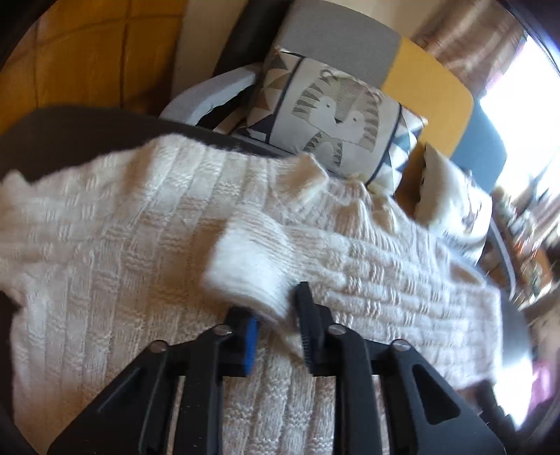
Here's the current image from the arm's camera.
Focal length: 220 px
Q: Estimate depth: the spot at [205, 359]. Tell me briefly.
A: 61 millimetres from the camera.
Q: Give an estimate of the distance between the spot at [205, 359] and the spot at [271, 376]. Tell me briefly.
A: Estimated: 55 millimetres.
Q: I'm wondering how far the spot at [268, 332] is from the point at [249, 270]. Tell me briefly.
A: About 37 millimetres.
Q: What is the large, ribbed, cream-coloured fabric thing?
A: It looks like a knit sweater or similar knit garment.
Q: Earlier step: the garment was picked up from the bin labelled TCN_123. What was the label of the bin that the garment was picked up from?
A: The bin was labelled TCN_123.
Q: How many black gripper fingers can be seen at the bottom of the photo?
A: Two
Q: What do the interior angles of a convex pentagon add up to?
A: The interior angles of a convex pentagon add up to 540 degrees.
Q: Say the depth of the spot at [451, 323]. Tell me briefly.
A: It's 136 millimetres away.
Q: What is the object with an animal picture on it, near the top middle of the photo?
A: A pillow
